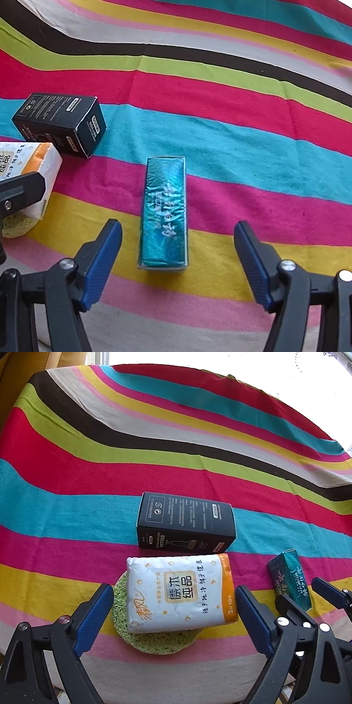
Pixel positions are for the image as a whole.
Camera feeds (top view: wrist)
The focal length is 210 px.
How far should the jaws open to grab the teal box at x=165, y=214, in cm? Roughly 2.5 cm
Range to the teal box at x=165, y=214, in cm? Roughly 11.6 cm
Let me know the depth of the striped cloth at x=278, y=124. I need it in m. Roughly 0.203 m
